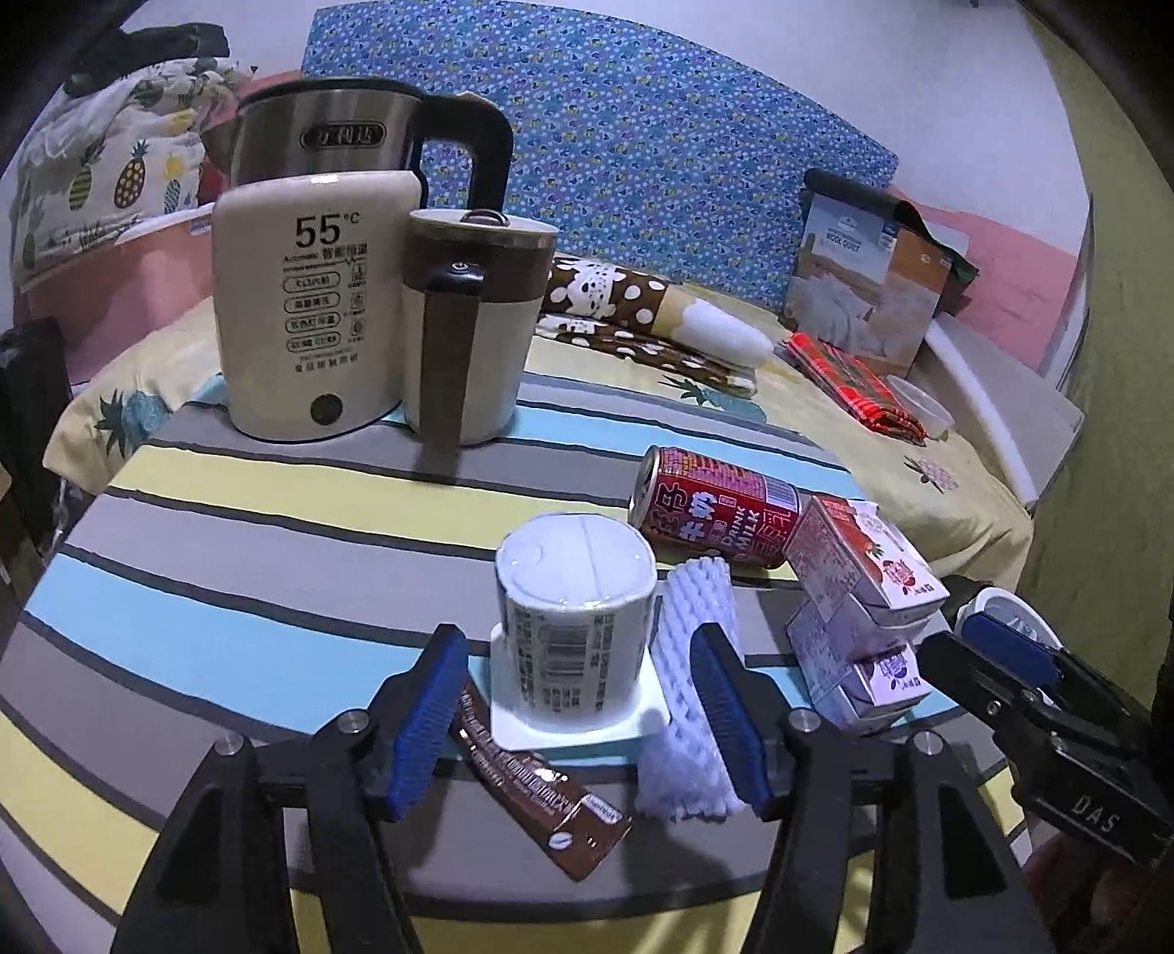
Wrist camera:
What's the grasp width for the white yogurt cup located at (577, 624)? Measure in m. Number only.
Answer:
0.041
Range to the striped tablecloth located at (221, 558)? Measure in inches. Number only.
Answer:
6.4
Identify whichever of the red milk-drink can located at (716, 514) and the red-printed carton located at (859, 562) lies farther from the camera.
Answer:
red milk-drink can
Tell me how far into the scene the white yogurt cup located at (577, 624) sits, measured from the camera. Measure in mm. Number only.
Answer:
113
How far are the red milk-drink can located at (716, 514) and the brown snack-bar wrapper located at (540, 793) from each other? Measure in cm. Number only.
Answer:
15.0
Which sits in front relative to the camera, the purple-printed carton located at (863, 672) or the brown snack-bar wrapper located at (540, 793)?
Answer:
brown snack-bar wrapper
